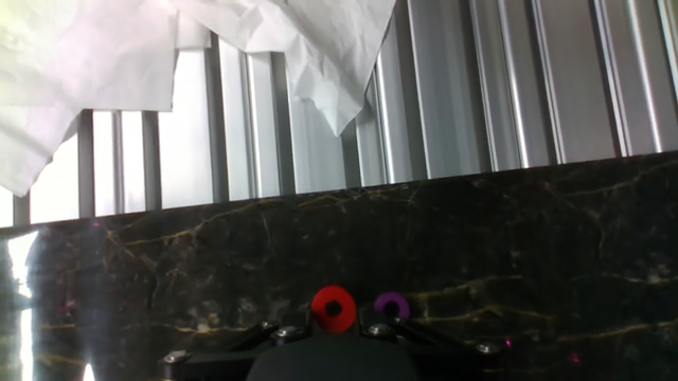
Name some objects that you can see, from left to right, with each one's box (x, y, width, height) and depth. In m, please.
- crumpled white paper: [0, 0, 177, 196], 0.291 m
- crumpled white paper: [171, 0, 224, 135], 0.288 m
- purple ring: [374, 292, 36, 27], 0.264 m

